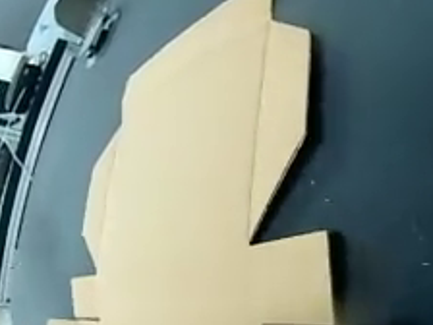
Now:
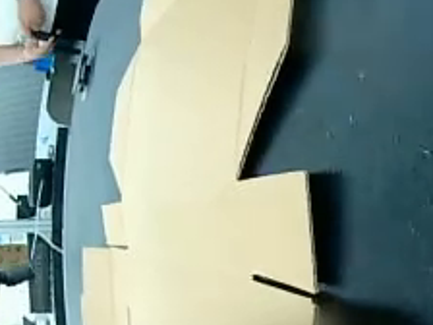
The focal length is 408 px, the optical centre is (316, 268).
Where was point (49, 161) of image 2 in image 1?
[37, 69]
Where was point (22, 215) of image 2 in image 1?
out of view
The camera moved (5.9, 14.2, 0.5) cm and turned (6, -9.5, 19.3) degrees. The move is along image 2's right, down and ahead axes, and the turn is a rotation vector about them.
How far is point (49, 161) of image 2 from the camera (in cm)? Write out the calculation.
Same point in image 1: (37, 69)
Lens distortion: too large to triangulate
Depth ≈ 115.9 cm
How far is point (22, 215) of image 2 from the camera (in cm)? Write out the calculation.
Same point in image 1: out of view, so can't triangulate
Depth ≈ 147.3 cm
